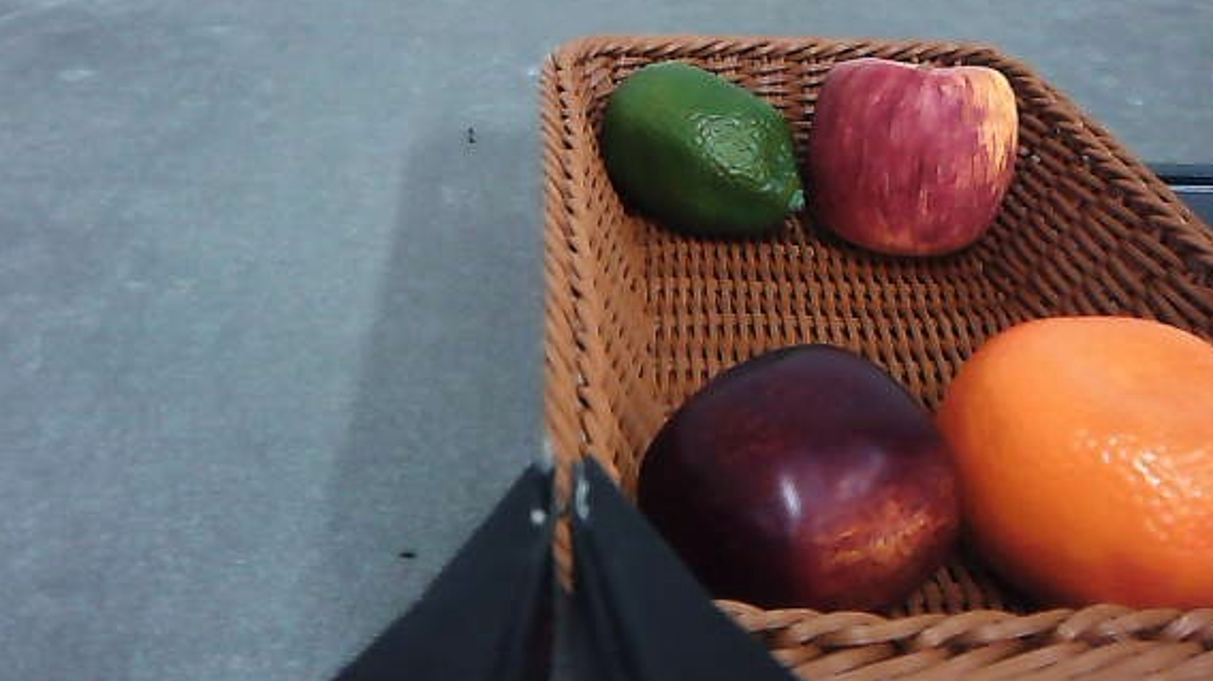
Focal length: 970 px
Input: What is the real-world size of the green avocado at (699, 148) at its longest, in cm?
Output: 8.2 centimeters
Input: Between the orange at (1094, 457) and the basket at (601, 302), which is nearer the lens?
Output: the orange
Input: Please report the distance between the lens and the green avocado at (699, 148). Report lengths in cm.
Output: 34.5 centimeters
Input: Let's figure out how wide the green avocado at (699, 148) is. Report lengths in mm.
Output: 57 millimeters
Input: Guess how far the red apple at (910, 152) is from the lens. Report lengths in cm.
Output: 32.5 centimeters
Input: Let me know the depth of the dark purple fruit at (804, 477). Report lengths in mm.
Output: 195 millimeters
